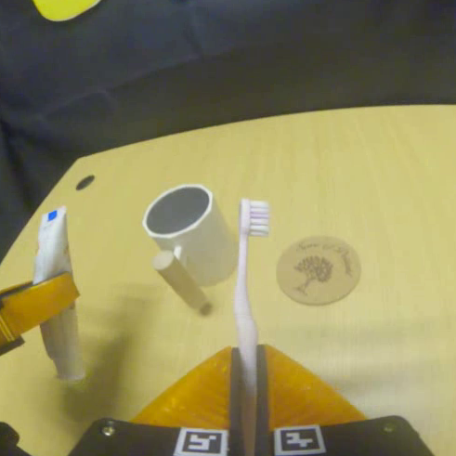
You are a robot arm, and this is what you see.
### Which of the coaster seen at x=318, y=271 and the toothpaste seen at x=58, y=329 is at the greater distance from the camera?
the coaster

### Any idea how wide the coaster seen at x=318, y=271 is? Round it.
~3 inches

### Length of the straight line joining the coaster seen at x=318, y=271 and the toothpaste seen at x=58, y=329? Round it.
~10 inches

